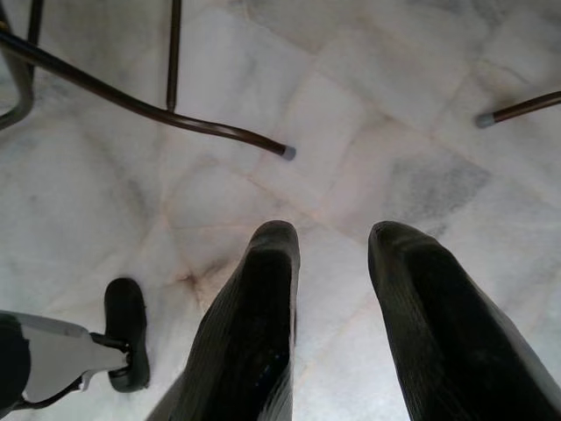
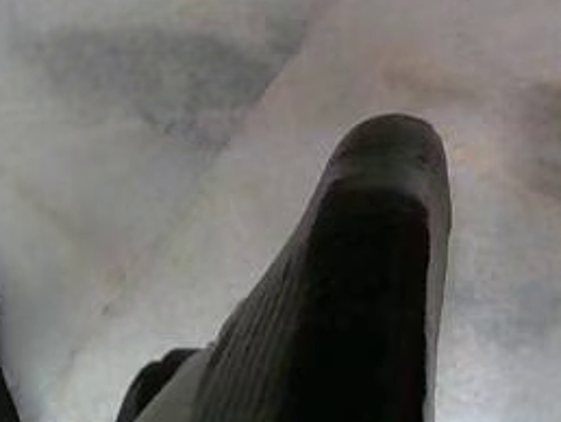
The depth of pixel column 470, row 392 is 65.6 cm.
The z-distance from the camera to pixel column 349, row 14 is 65.4 cm.
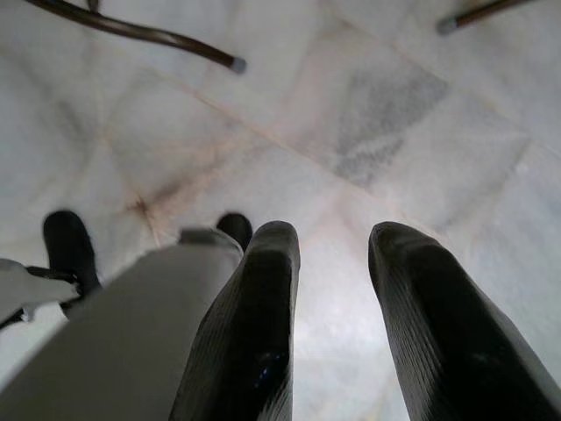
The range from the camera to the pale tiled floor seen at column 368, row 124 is 64.6 cm.
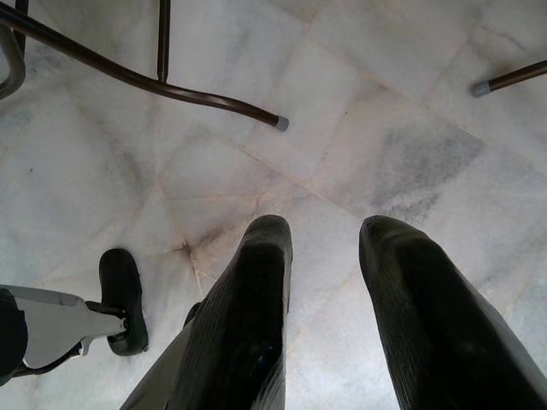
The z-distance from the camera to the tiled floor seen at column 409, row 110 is 67.5 cm.
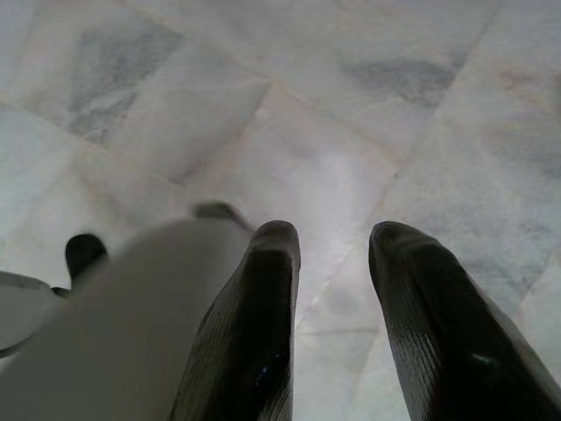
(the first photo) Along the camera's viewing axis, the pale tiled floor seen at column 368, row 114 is 71.4 cm out.
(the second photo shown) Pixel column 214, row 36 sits 67.0 cm from the camera.
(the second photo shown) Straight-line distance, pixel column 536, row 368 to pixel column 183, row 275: 26.8 cm.
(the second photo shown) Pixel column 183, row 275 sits 67.9 cm from the camera.
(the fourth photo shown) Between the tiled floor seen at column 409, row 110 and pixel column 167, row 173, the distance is 49.6 cm.
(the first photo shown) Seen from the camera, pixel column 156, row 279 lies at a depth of 67.2 cm.
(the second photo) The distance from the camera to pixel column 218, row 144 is 67.2 cm.
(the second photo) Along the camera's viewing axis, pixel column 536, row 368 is 64.7 cm out.
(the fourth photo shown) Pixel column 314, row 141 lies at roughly 67.8 cm from the camera.
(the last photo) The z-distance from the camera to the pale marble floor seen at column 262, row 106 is 63.6 cm.
